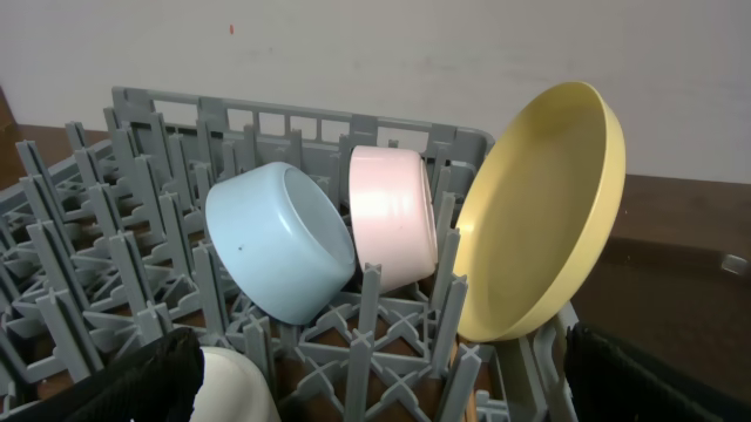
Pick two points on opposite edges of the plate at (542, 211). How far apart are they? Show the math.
Real size ≈ 16.3 cm
Edge pixels: (484, 341), (592, 88)
Size in pixels = sqrt((592 - 484)^2 + (341 - 88)^2) = 275 px
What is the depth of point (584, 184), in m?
0.225
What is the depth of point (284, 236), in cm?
22.5
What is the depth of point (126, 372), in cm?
6.9
